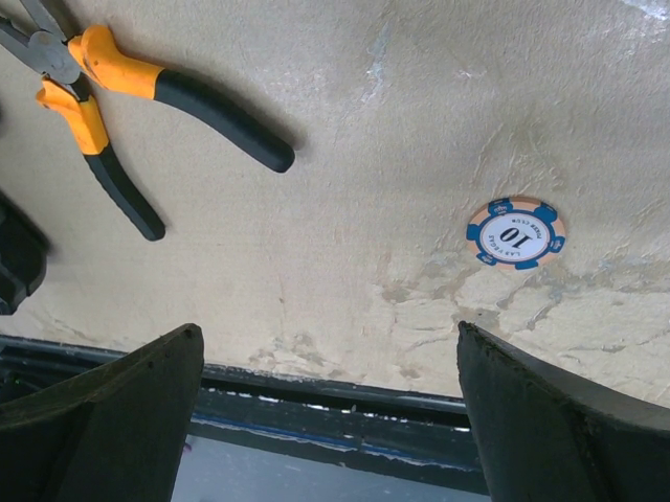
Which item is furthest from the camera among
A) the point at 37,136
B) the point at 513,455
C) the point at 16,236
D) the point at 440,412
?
the point at 440,412

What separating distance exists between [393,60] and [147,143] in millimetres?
126

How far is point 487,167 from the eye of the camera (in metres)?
0.178

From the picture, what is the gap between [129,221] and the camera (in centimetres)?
26.4

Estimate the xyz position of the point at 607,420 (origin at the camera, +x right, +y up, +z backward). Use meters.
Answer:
(0.041, -0.026, -0.068)

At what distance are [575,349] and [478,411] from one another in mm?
148

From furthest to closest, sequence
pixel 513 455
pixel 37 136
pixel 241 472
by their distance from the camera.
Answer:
1. pixel 241 472
2. pixel 37 136
3. pixel 513 455

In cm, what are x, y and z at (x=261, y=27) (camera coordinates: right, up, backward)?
(-2.6, 7.9, -16.2)

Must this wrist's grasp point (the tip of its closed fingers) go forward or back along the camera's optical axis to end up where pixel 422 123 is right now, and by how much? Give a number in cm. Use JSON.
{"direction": "forward", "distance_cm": 2.4}

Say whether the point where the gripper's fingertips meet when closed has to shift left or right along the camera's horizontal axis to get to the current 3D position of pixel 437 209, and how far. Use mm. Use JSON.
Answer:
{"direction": "right", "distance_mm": 47}

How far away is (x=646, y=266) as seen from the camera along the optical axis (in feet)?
0.623

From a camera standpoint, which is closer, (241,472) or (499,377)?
(499,377)

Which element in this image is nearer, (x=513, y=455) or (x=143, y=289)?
(x=513, y=455)

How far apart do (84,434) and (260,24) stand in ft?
0.463

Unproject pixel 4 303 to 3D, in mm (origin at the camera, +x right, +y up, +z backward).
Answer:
(-200, -32, -272)

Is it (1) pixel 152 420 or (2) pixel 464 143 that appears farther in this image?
(2) pixel 464 143

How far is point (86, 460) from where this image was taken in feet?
0.251

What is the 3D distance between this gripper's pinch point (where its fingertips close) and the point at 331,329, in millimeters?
143

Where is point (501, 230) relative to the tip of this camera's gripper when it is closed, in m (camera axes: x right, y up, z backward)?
(0.073, 0.037, -0.046)

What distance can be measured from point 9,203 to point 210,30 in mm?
204

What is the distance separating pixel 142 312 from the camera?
340 mm

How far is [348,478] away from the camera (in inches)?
18.20

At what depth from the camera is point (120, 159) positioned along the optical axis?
0.229m

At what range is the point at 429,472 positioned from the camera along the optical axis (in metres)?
0.393

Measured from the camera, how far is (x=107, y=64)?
173 mm

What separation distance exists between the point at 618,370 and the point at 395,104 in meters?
0.192

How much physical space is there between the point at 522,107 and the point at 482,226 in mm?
55
